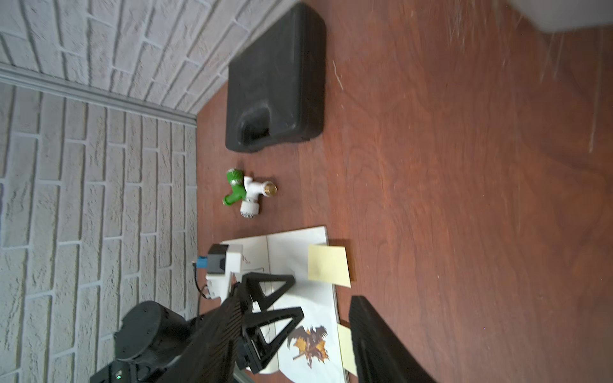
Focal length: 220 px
Lateral shift needed to align the end effector with the pale yellow sticky note at <329, 269>? (in cm)
Answer:
4.7cm to the right
Tell me the distance from the camera to the pale yellow sticky note at <329, 269>. (in cm)
Answer:
33.7cm
